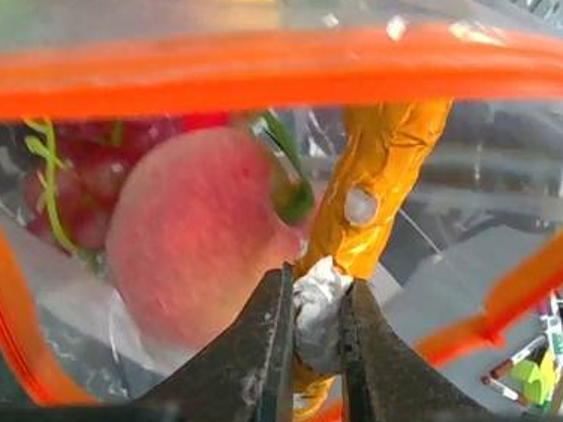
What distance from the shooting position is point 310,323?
0.121 metres

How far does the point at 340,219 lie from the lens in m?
0.128

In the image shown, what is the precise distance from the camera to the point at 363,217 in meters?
0.127

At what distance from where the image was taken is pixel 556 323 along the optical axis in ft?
2.735

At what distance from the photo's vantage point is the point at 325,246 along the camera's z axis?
13.1 centimetres

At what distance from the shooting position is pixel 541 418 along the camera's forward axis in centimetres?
3.3

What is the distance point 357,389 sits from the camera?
3.27 inches

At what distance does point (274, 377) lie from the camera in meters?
0.086
